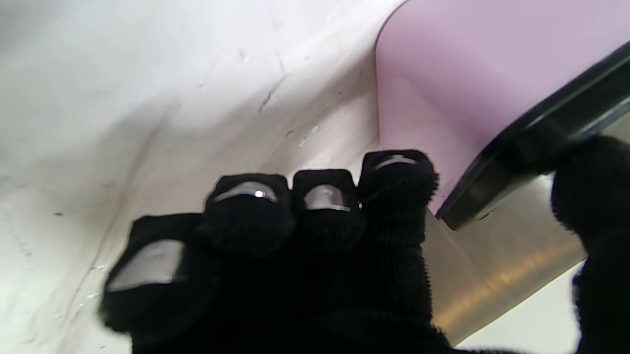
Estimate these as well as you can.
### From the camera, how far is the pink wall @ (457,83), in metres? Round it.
0.08 meters

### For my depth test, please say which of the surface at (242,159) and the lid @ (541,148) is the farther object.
the surface at (242,159)

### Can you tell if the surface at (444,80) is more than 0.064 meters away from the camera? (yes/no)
yes

